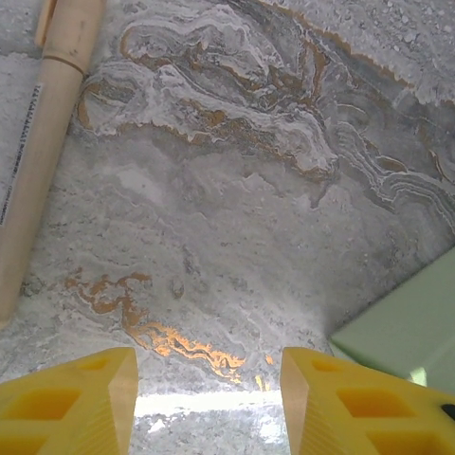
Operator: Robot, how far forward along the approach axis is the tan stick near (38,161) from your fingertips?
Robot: Approx. 3 centimeters.
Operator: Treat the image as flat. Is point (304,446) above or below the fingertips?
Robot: Below.
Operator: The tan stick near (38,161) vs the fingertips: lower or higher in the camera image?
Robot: Higher.
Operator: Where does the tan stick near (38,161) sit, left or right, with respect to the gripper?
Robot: Left.
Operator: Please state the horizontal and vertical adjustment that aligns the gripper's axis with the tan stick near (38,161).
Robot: 5 centimeters to the left, then 4 centimeters up.
